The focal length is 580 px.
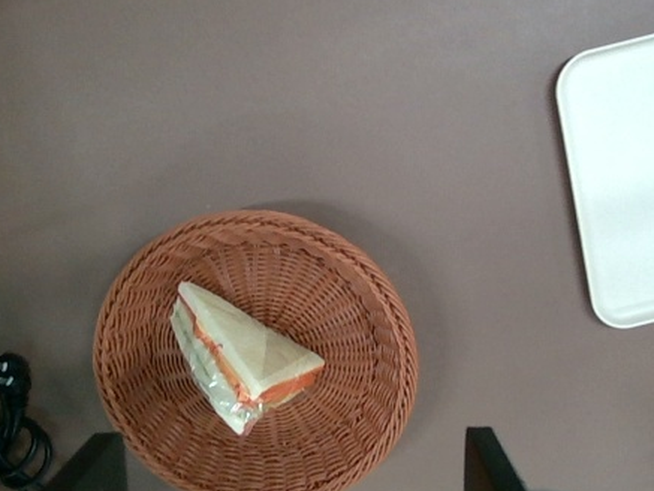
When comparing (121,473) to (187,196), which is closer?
(121,473)

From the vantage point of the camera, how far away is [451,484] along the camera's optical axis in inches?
23.90

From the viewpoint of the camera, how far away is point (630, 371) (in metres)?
0.56

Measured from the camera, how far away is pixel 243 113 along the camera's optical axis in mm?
531

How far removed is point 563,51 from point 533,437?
0.38m

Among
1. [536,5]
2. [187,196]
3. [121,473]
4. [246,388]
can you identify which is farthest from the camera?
[187,196]

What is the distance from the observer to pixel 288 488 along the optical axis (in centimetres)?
57.1

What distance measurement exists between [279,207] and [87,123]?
0.19 metres

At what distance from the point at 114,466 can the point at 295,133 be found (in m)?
0.42

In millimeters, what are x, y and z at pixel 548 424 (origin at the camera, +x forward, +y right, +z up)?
(583, 229, -185)

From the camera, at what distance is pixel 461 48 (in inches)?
19.81

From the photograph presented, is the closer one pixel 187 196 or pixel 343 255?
pixel 343 255

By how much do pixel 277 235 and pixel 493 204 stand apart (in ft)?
0.66

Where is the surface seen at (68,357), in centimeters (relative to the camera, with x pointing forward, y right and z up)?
(60.1, -25.8, -11.2)

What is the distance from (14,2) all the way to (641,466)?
0.75 meters

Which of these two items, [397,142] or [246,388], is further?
[397,142]

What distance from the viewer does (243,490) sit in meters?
0.58

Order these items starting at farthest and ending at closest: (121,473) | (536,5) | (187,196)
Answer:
1. (187,196)
2. (536,5)
3. (121,473)

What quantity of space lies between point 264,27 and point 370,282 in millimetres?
241

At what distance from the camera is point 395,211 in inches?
21.36

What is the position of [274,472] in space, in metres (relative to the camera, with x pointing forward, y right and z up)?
(0.586, -0.052, -0.227)

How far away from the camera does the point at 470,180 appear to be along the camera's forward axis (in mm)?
530

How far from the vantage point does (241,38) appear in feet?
1.69
